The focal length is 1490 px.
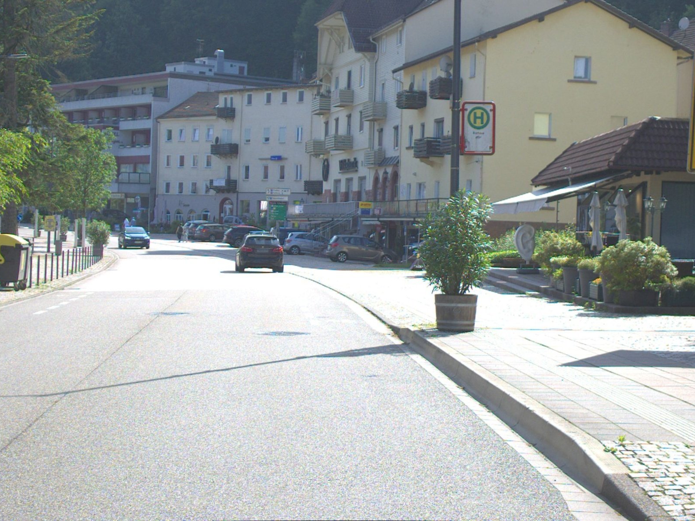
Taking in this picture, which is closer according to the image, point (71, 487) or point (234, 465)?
point (71, 487)

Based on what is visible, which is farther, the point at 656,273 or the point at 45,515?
the point at 656,273

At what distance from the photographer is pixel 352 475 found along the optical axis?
942cm

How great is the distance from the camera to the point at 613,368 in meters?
15.2

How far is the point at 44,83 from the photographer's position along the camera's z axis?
74.9 meters

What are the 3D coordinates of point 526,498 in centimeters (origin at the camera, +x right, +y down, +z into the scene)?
(104, 138, 866)

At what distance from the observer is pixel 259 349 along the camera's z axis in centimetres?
1920

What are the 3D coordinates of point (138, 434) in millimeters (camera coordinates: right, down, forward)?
(-1574, 1306, 11214)

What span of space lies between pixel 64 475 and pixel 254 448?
161cm

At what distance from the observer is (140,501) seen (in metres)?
8.50

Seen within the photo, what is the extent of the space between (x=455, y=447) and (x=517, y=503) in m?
2.30

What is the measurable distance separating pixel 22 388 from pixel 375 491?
21.9 ft

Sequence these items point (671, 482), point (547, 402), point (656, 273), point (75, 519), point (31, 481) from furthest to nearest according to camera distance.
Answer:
point (656, 273), point (547, 402), point (31, 481), point (671, 482), point (75, 519)

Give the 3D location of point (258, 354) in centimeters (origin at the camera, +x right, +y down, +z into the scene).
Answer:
(-111, 117, 1860)

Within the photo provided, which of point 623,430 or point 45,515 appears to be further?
point 623,430

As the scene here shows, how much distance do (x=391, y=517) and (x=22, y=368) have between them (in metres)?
9.48

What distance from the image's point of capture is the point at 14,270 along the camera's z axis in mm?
38449

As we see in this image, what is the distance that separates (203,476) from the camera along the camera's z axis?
9387mm

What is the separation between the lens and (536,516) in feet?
26.3

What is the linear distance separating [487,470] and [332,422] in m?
2.65

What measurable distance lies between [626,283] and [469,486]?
66.9ft

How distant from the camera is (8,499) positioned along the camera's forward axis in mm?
8570

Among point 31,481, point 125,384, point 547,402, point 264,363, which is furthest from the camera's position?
point 264,363
